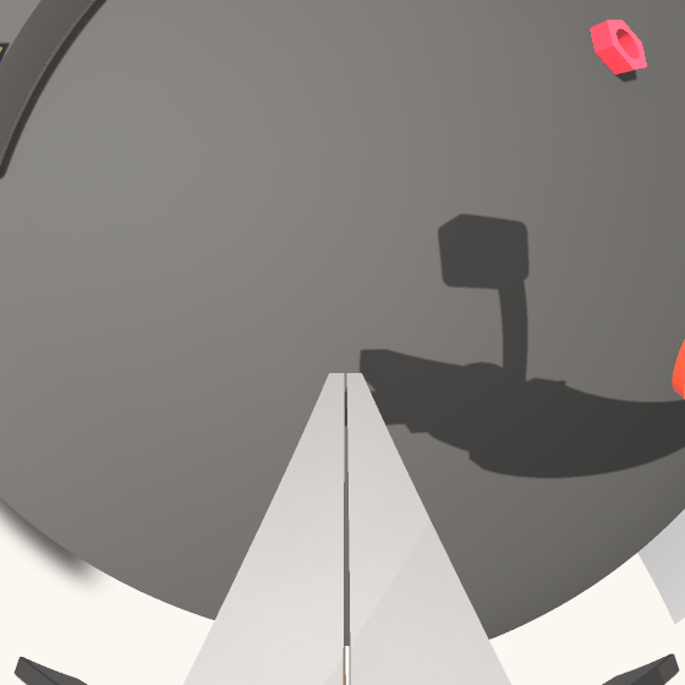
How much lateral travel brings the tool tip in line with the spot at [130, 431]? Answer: 15.2 centimetres to the left
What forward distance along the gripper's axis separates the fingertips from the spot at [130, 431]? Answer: 2.8 centimetres
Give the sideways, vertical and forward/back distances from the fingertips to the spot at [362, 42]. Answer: 0.7 centimetres to the right / 15.0 centimetres up / 3.6 centimetres forward
